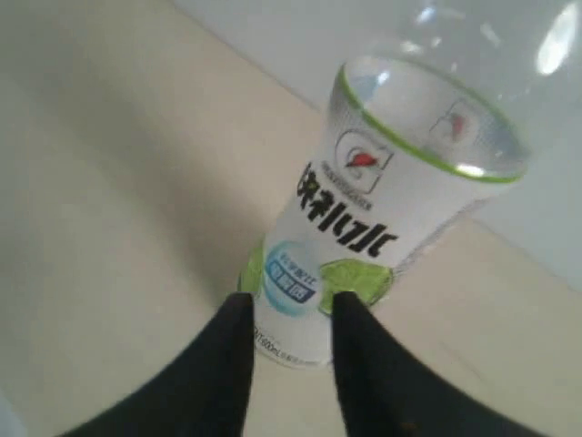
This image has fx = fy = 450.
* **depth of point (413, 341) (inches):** 10.8
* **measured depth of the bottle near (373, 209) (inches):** 5.8
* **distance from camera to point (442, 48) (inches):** 13.5
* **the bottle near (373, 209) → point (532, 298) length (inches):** 10.4
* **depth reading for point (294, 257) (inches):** 7.1
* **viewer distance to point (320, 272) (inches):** 6.9
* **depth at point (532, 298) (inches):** 13.6
